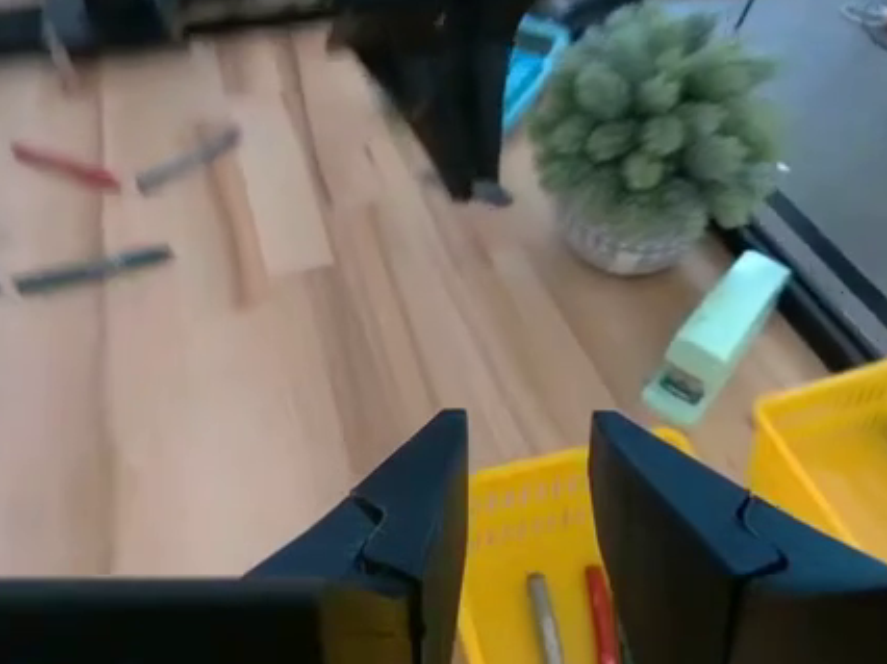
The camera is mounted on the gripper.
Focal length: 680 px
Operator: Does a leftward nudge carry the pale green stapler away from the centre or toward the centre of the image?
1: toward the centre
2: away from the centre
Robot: 1
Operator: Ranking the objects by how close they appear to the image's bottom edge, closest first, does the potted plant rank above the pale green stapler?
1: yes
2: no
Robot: 2
